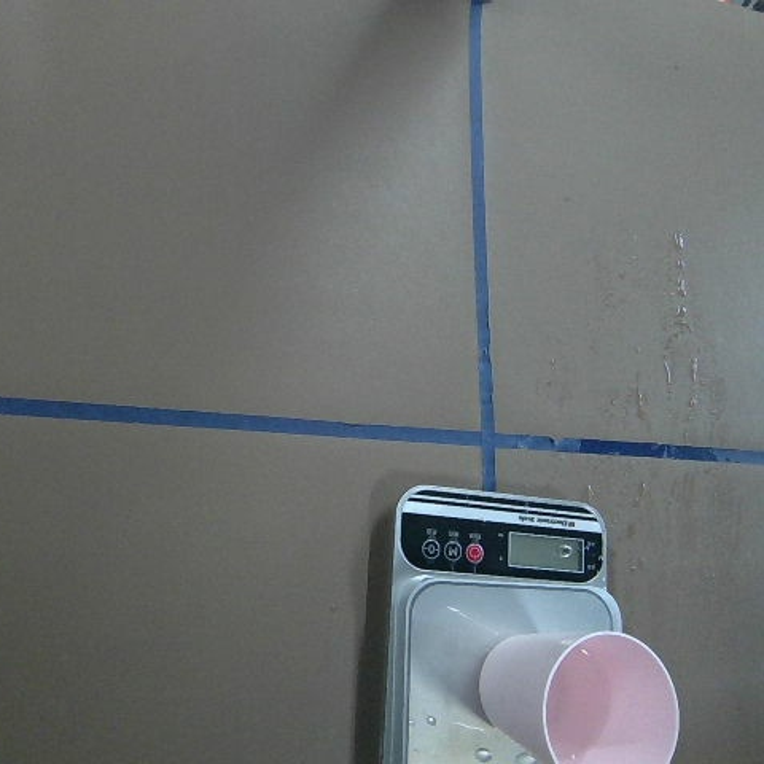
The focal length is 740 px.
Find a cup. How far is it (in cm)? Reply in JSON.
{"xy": [584, 699], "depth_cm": 41.5}
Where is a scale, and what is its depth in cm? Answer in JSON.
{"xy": [489, 565], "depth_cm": 46.3}
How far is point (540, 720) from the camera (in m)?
0.354
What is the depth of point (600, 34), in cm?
59.8
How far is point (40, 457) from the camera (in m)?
0.423
